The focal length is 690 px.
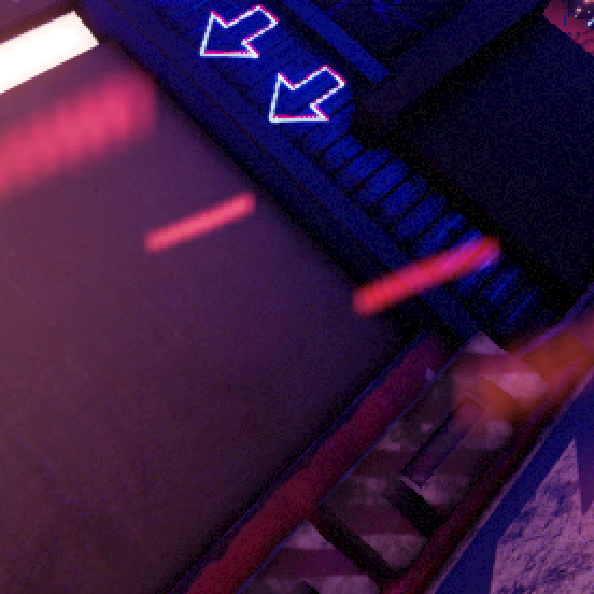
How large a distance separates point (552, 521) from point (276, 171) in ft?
19.0

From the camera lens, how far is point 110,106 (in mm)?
9710

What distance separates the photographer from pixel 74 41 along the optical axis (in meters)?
10.4

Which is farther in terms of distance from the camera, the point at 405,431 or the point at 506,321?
the point at 506,321

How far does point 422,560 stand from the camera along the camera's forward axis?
19.6 ft

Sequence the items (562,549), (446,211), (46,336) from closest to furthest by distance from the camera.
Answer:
(562,549)
(46,336)
(446,211)

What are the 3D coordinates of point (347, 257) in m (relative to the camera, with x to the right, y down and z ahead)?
(0.68, -0.57, 9.24)

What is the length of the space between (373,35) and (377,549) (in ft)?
25.6

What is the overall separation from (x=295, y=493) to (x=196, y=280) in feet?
9.78

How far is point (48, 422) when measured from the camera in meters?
7.68

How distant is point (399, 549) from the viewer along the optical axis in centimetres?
615

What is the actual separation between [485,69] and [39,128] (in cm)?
657

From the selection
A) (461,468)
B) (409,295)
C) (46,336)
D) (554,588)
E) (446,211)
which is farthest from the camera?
(446,211)

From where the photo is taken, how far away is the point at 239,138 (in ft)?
30.5

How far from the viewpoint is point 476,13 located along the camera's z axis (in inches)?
426

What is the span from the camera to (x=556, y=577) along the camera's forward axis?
4.06m

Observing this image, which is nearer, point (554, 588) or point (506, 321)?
point (554, 588)

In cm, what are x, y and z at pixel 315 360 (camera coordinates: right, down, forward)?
(23, 77, 885)

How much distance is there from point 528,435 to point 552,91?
20.0ft

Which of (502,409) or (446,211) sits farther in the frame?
(446,211)

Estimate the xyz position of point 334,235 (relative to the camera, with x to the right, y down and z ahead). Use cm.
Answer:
(50, -85, 913)

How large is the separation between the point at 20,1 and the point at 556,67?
321 inches

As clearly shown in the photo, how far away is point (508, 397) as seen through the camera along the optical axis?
697cm
